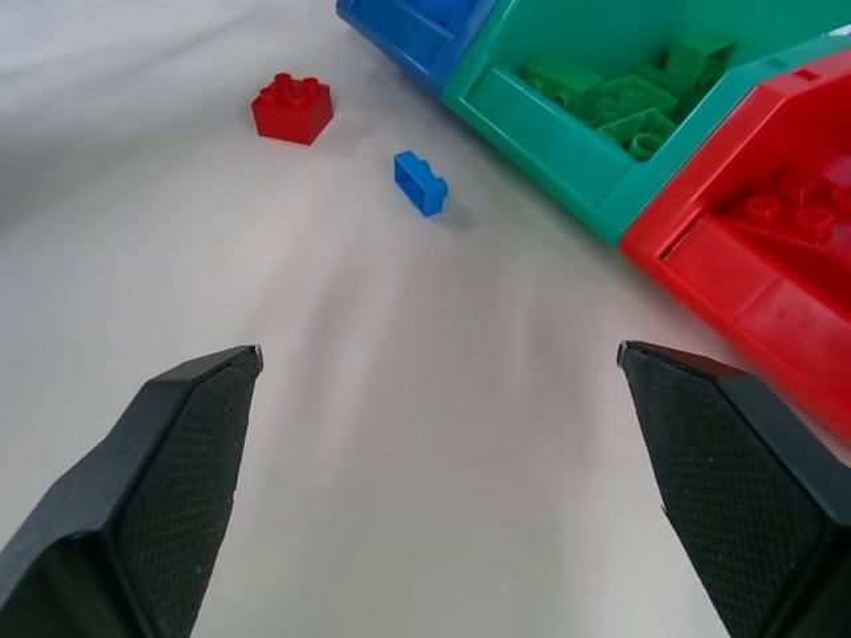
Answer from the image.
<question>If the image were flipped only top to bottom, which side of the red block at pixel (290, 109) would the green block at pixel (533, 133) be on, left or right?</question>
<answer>Right</answer>
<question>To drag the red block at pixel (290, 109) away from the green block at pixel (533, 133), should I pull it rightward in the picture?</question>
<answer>No</answer>
